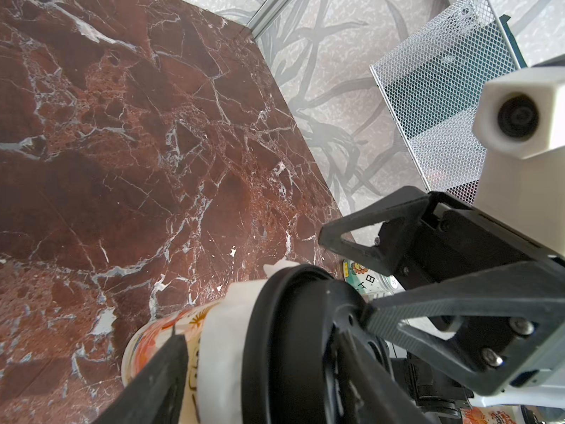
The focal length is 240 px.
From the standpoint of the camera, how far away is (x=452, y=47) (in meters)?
0.457

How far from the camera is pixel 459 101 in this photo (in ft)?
1.578

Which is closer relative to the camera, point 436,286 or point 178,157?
point 436,286

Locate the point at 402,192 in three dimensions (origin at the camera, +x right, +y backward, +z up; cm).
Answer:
(8.7, -18.4, 1.3)

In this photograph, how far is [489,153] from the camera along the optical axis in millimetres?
150

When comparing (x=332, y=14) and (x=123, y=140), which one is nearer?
(x=123, y=140)

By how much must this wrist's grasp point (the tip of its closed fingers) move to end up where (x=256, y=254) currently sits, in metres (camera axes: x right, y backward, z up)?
(-0.031, -0.253, -0.008)

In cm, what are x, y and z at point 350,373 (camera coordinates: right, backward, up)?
(2.1, -8.0, -4.9)

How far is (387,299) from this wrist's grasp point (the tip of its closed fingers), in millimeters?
61

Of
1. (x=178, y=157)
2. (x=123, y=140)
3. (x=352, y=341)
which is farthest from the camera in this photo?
(x=178, y=157)

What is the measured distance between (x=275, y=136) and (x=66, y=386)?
472mm

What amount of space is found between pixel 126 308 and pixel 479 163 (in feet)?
2.049

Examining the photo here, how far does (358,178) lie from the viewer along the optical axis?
69.1cm

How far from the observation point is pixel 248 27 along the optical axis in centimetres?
62.9

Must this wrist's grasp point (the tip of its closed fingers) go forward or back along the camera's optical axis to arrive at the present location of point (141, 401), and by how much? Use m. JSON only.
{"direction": "back", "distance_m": 0.036}

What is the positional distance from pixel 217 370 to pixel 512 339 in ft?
0.439

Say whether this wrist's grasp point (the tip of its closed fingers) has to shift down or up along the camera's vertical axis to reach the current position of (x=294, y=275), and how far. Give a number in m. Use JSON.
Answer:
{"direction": "up", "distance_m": 0.025}

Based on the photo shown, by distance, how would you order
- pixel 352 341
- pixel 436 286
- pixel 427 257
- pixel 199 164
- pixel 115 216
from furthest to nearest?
pixel 199 164, pixel 115 216, pixel 427 257, pixel 436 286, pixel 352 341

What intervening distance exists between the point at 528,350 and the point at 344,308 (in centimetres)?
8.7

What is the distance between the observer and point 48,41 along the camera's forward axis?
8.34 inches

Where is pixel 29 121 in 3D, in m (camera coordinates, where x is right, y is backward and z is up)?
(-0.215, -0.180, 0.072)

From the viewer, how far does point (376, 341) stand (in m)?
0.120

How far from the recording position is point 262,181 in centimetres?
42.3

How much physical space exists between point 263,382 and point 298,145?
1.860 ft

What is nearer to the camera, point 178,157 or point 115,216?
point 115,216

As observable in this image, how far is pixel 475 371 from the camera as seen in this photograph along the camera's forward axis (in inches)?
4.99

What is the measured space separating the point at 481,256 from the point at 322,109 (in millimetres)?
595
